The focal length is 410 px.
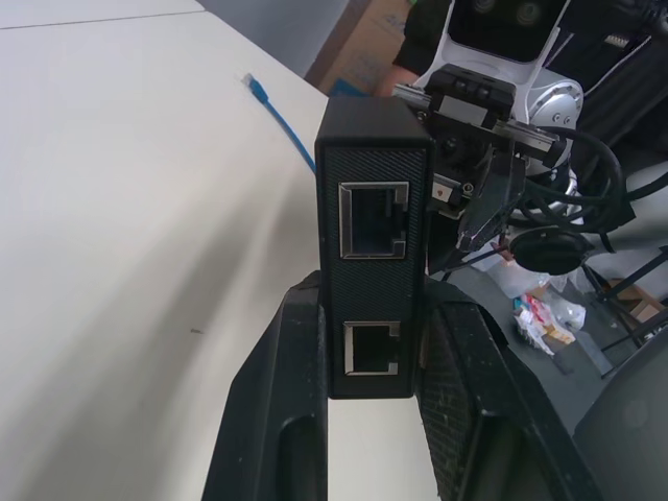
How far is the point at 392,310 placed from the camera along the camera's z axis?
0.270ft

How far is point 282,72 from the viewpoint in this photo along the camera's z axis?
0.578 m

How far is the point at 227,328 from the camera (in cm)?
22.5

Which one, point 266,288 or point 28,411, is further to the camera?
point 266,288

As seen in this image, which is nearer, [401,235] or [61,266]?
[401,235]

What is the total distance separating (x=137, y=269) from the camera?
21.7 cm

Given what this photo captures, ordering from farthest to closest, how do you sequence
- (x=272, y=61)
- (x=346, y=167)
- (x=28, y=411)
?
(x=272, y=61)
(x=28, y=411)
(x=346, y=167)

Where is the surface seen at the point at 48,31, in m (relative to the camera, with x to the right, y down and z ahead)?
(-0.218, -0.169, 0.311)

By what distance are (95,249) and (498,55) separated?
0.210m

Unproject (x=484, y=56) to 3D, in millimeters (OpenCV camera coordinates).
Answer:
(63, -82, 171)

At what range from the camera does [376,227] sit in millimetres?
76

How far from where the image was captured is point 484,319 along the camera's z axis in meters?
0.073

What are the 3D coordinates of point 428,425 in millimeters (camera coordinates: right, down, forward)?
(18, 33, 79)

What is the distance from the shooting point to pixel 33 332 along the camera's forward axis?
165 mm

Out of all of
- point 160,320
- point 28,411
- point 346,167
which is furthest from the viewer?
point 160,320

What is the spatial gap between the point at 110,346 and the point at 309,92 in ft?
1.608

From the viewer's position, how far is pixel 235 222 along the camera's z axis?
29.1 centimetres

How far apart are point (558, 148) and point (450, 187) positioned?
0.160ft

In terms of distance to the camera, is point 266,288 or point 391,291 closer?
point 391,291

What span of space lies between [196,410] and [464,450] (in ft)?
0.499

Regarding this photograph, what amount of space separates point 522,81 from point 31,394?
0.228 m

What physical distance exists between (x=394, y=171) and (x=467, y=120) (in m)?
0.117

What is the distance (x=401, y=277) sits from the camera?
3.12 inches
